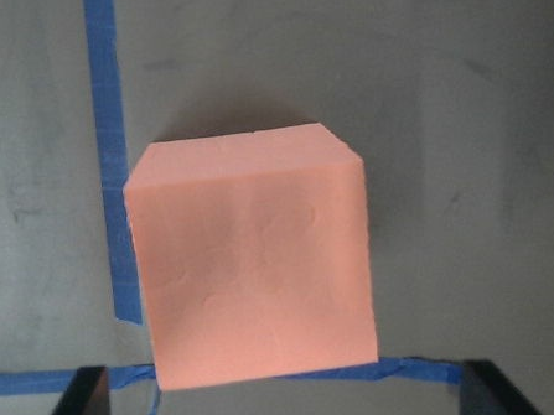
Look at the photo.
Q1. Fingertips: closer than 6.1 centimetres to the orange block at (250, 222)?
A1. yep

